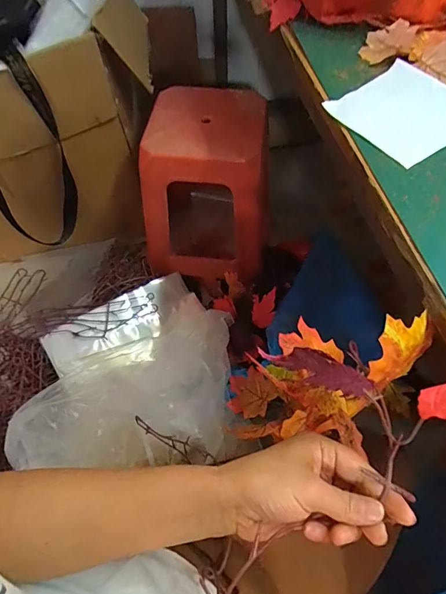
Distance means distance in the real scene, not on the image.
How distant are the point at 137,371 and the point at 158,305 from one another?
0.889 ft

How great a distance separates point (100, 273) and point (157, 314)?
21.3cm

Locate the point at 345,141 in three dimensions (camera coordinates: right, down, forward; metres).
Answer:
(0.147, -0.187, 0.471)

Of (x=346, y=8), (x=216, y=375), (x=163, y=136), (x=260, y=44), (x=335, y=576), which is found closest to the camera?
(x=335, y=576)

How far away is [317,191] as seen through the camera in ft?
5.282

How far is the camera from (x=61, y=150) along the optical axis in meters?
0.874

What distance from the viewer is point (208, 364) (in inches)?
30.83

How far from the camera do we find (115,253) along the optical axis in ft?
3.704

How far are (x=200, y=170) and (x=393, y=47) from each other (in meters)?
0.441

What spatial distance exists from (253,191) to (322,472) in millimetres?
723

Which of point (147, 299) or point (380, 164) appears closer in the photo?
point (380, 164)

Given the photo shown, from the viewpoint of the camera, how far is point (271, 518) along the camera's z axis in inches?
10.60

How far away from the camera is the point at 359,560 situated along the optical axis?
437 mm

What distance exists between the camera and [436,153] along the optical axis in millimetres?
439

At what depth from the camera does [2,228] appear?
1112 millimetres

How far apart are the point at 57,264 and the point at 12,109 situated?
608mm

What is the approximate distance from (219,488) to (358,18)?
66.0cm

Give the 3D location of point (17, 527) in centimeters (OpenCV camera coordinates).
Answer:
(-15.4, 17.2, 29.4)

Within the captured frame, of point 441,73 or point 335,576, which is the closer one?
point 335,576

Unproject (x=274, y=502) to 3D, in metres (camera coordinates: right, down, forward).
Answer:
(0.036, 0.141, 0.269)

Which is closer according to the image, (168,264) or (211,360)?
(211,360)

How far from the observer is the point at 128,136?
102.5 centimetres

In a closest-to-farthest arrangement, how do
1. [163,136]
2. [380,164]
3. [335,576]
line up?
[335,576], [380,164], [163,136]
